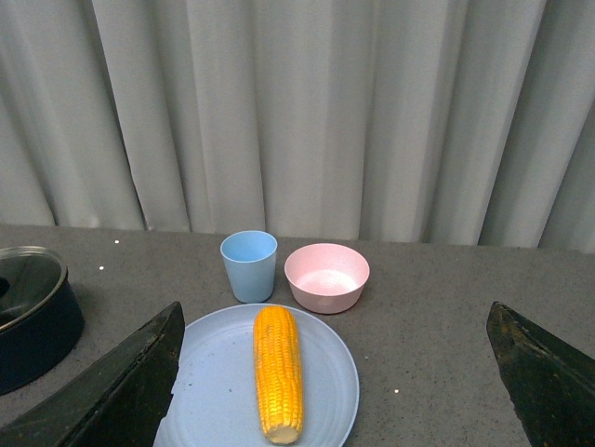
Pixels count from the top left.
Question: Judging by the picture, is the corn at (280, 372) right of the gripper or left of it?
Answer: left

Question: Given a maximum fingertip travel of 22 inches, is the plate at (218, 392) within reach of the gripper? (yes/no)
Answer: Yes

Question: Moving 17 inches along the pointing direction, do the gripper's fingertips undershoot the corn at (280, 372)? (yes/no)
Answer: No

